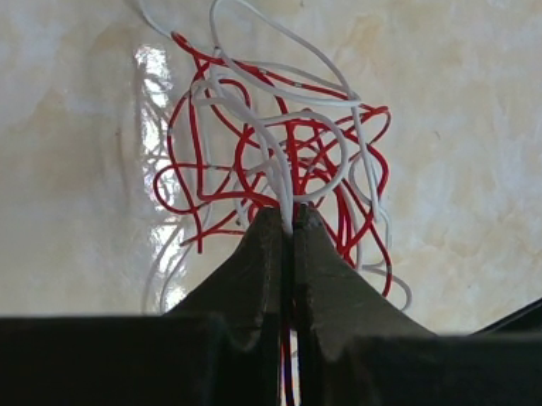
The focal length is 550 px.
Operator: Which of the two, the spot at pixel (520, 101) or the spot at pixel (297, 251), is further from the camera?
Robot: the spot at pixel (520, 101)
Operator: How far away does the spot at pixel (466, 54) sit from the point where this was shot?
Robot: 29.1 cm
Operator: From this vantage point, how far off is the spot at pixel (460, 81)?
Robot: 29.3 cm
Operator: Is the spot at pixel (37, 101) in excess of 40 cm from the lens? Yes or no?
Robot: no
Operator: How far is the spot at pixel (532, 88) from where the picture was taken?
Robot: 33.3 cm
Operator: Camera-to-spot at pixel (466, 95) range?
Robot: 29.7 cm
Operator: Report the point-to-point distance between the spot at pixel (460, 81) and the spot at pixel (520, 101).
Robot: 6.0 cm
